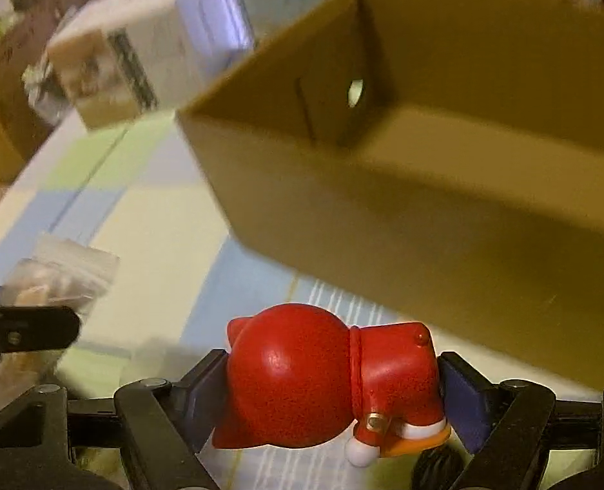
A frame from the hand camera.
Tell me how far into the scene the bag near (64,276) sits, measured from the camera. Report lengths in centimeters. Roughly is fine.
The bag near (64,276) sits about 20 cm away.
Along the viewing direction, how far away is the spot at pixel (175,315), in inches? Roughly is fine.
Its depth is about 14 in.
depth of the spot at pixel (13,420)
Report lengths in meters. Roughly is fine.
That's 0.07 m.
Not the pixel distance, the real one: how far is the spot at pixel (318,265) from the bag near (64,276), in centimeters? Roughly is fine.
I'd say 16 cm.
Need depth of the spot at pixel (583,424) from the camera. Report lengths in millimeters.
Roughly 78 mm.
